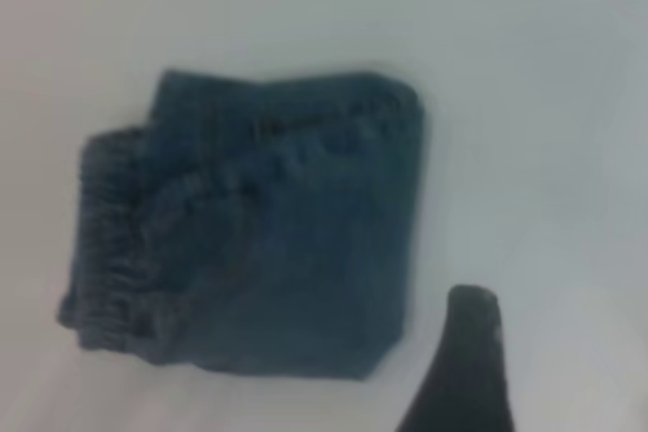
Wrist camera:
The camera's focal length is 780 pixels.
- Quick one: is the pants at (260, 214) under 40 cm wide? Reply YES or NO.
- YES
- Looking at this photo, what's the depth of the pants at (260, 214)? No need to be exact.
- 57 cm
